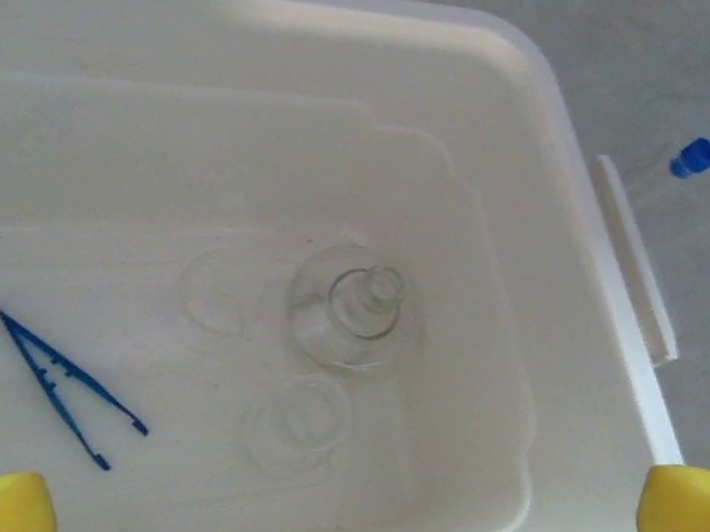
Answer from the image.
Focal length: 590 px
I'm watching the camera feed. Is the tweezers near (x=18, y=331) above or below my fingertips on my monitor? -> above
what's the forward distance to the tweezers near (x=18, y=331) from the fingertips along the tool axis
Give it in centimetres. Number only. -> 19.7
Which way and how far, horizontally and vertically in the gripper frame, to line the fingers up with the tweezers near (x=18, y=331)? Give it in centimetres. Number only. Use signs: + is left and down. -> (+16.8, +8.9)
